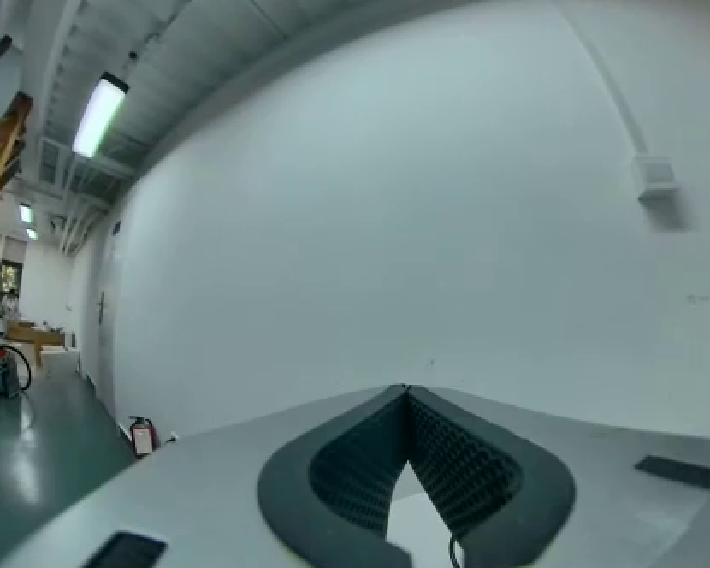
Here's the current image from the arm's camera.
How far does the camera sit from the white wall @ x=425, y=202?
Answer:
approximately 57.9 centimeters
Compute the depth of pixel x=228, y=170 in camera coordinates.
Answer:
approximately 111.8 centimeters
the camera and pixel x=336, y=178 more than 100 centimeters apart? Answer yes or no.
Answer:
no
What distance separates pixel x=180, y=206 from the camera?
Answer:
approximately 137.1 centimeters
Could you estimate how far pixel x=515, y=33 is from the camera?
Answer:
approximately 48.0 centimeters
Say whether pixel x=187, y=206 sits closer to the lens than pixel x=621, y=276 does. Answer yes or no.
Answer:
no
